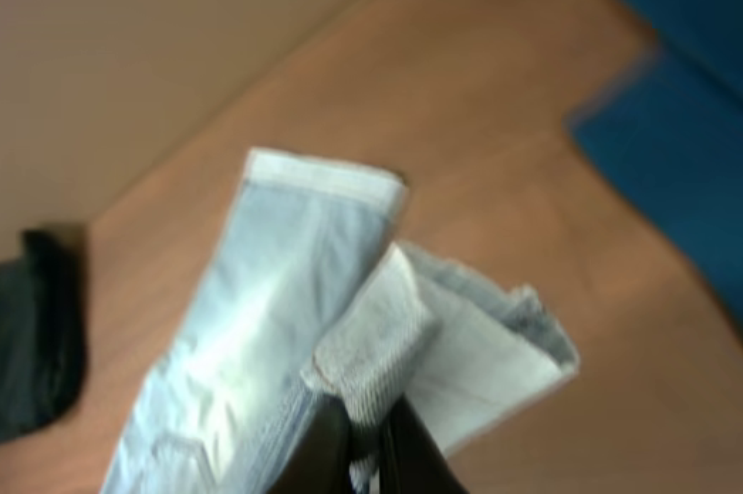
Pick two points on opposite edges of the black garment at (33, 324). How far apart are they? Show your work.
Actual span ≈ 28.7 cm
Edges: (0, 442), (57, 242)
Apparent span = sqrt((57 - 0)^2 + (442 - 242)^2) = 208 px
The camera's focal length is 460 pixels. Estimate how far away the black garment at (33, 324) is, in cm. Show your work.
Depth = focal length * actual span / apparent span = 460 * 28.7 / 208 = 63.5 cm
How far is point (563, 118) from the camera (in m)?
0.335
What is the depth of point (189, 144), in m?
0.608
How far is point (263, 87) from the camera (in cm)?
54.8
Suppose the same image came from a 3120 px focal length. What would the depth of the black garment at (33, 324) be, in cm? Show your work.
Depth = focal length * actual span / apparent span = 3120 * 28.7 / 208 = 430.5 cm
